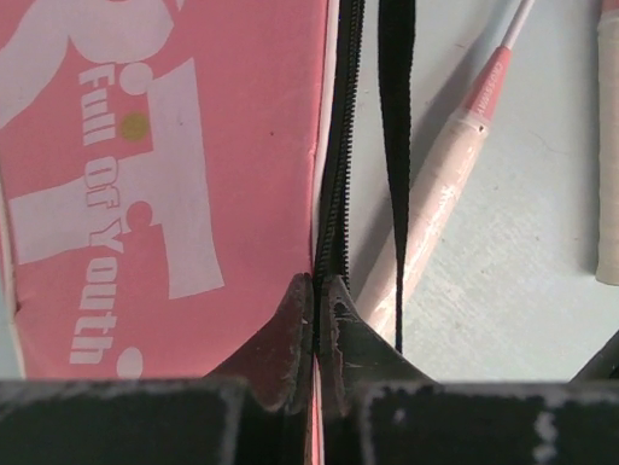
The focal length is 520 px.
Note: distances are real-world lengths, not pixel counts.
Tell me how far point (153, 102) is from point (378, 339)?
14.3cm

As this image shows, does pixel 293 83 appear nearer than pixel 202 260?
Yes

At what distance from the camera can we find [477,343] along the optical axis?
328 mm

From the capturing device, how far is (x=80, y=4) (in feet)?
0.697

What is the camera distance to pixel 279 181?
16.8 cm

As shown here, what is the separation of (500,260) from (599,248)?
6.4 cm

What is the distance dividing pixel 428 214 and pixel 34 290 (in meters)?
0.202

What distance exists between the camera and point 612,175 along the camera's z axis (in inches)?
12.09

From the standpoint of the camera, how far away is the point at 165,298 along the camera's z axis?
0.653 ft

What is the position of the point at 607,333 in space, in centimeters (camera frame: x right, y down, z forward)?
(19.9, 6.7, 33.8)

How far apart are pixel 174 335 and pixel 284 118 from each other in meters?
0.092

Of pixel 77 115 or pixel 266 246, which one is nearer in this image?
pixel 266 246

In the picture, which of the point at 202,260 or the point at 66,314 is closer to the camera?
the point at 202,260

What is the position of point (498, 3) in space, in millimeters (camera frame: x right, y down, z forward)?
(113, -136, 301)

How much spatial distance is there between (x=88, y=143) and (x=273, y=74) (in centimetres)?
9.5

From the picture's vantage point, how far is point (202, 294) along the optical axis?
0.189 meters

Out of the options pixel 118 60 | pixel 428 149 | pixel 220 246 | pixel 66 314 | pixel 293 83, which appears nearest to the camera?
pixel 293 83

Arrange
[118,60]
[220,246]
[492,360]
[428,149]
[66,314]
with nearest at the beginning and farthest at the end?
[220,246] → [118,60] → [66,314] → [428,149] → [492,360]

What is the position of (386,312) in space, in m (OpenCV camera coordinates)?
(0.044, 0.045, 0.294)

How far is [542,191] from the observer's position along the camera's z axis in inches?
12.59

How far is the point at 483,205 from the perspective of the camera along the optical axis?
0.316 metres

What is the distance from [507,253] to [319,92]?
0.212 meters

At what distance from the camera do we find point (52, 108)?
0.734ft
